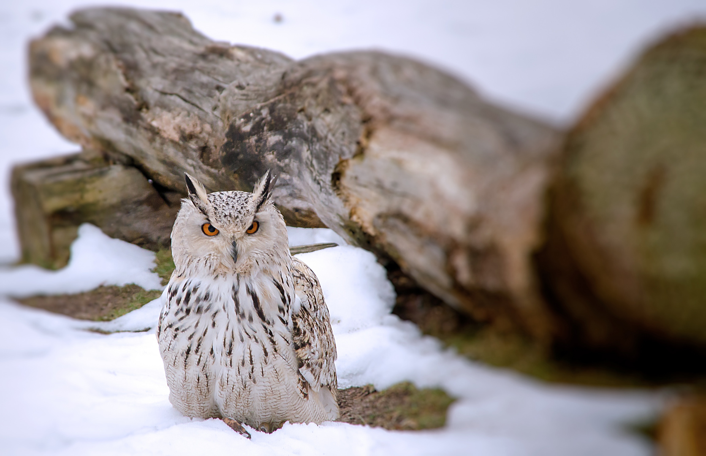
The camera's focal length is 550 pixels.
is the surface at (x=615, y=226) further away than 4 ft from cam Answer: no
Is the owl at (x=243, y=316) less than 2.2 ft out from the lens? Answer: no
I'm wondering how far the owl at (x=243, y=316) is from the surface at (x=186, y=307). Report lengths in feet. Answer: 0.5
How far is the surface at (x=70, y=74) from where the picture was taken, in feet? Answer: 3.9
